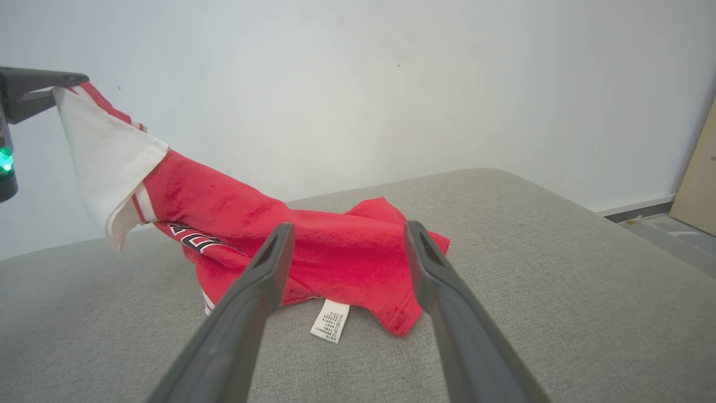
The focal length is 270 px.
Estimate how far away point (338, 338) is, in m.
0.22
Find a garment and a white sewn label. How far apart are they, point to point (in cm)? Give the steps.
Garment: at (215, 214), depth ~ 26.2 cm
White sewn label: at (326, 329), depth ~ 23.0 cm
Difference in the image plane ~ 14.6 cm
Depth difference = 26.2 - 23.0 = 3.2 cm
Total distance = sqrt(difference in the image plane**2 + depth difference**2) = sqrt(14.6**2 + 3.2**2) = 14.9 cm
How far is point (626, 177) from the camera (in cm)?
77.5
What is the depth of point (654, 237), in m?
0.79
